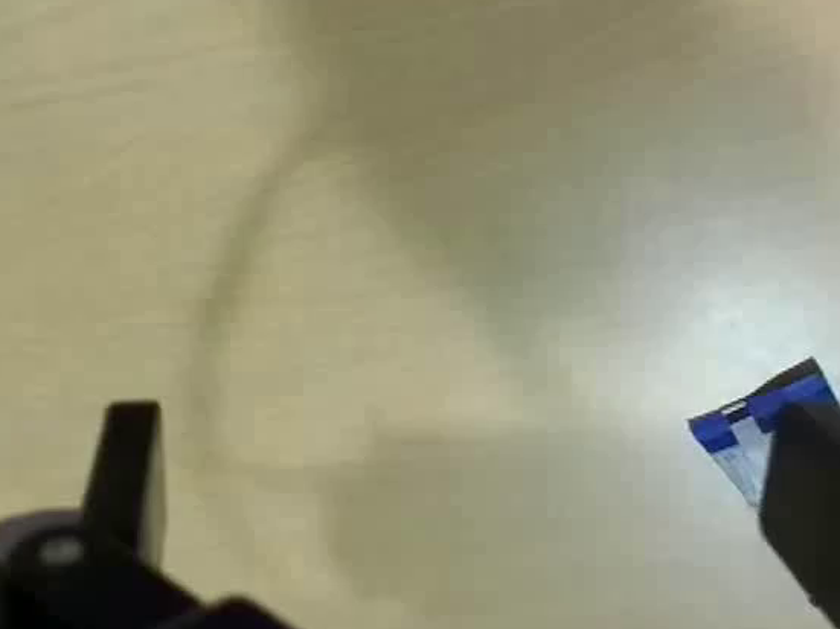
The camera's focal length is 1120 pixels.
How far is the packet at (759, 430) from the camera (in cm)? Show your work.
Actual size: about 7.1 cm
Edges: (720, 465), (824, 376)
Size in pixels = sqrt((824 - 720)^2 + (465 - 376)^2) = 137 px
Depth = focal length * actual size / size in pixels = 1120 * 7.1 / 137 = 58.0 cm
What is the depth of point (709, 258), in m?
0.564
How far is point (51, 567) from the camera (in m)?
0.113
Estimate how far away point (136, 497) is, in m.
0.130
